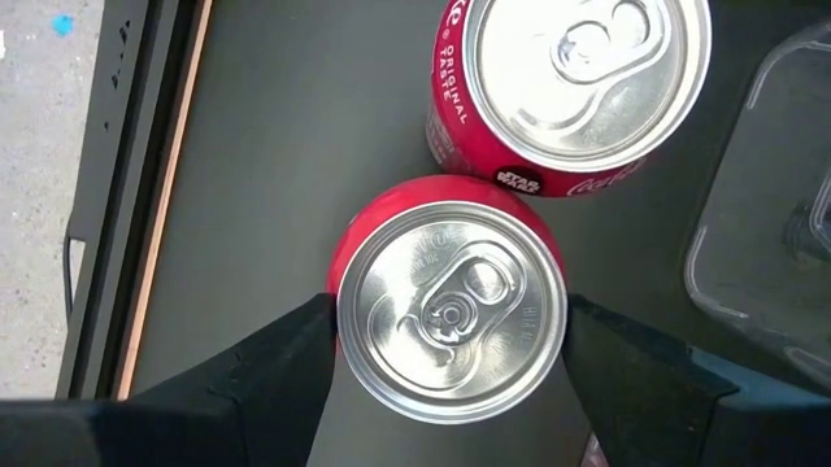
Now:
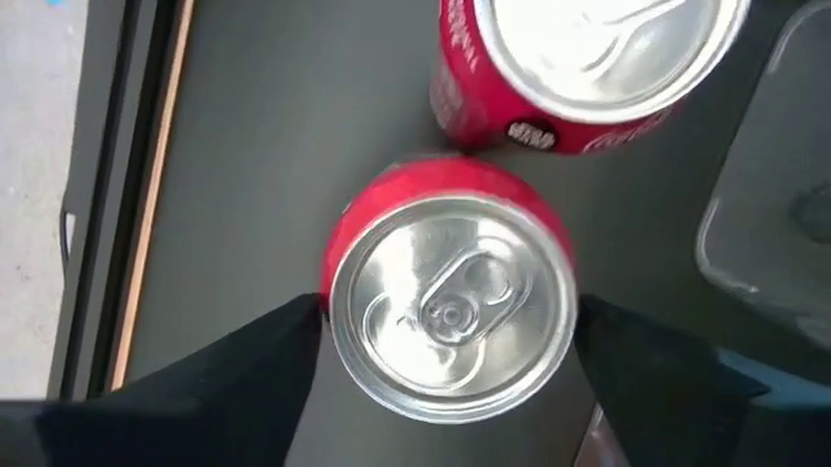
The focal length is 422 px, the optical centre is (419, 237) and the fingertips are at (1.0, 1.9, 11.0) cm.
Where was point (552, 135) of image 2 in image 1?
[537, 182]
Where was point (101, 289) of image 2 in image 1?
[109, 310]
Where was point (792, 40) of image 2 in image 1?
[770, 77]
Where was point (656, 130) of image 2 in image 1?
[634, 175]
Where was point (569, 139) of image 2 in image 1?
[553, 185]
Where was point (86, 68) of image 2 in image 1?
[95, 101]
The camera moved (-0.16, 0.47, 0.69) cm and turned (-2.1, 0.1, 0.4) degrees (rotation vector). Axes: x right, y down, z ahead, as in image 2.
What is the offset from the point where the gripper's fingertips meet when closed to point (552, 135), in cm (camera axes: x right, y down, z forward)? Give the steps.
Same point in image 1: (537, 182)
Lens distortion: small
Corrected for the turn = (537, 182) rotated by (2.1, -0.1, -0.4) degrees = (536, 165)
Shift in y = 165 - 135 = 30 px
Pixels from centre = 165 - 237 = -72 px
Depth = (focal length · move down - pixels from centre · move ahead) / shift = (422 · 0.47 - (-72) · 0.69) / 30 = (198.34 - (-49.68)) / 30 = 248.02 / 30 = 8.3 cm
Right of the camera = (x - centre x) · depth / focal length = (552 - 419) · 8.3 / 422 = 2.6 cm
Down from the camera = (y - centre y) · depth / focal length = (135 - 237) · 8.3 / 422 = -2.0 cm
Offset = (right, down, depth) - fingertips = (2.6, -2.0, 8.3) - (1.0, 1.9, 11.0) = (1.6, -3.9, -2.7) cm
Is that point where the fingertips would close? no
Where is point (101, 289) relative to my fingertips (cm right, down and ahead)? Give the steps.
Same point in image 1: (109, 310)
Lens distortion: small
Corrected for the turn = (109, 310) rotated by (2.1, -0.1, -0.4) degrees = (110, 296)
Shift in x = 110 - 101 = 9 px, too small to triangulate
Depth ≈ 20.1 cm
Right of the camera ≈ -15.3 cm
Down from the camera ≈ 2.5 cm
Offset = (right, down, depth) - fingertips = (-15.3, 2.5, 20.1) - (1.0, 1.9, 11.0) = (-16.3, 0.6, 9.1) cm
Is that point where the fingertips would close? no
